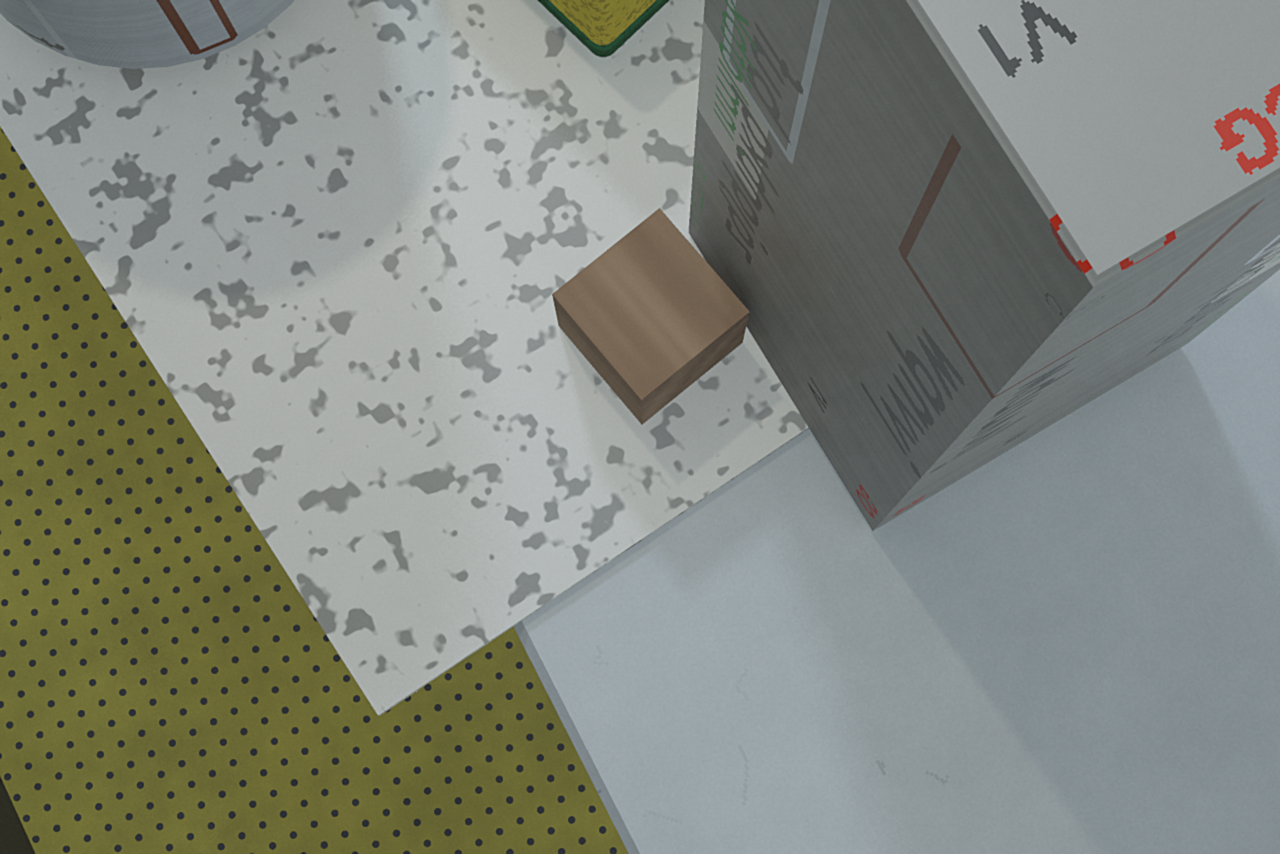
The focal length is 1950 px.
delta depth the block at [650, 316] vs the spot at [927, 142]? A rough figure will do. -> 0.15 m
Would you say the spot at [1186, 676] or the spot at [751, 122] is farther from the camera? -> the spot at [1186, 676]
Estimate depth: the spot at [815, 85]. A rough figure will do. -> 0.25 m
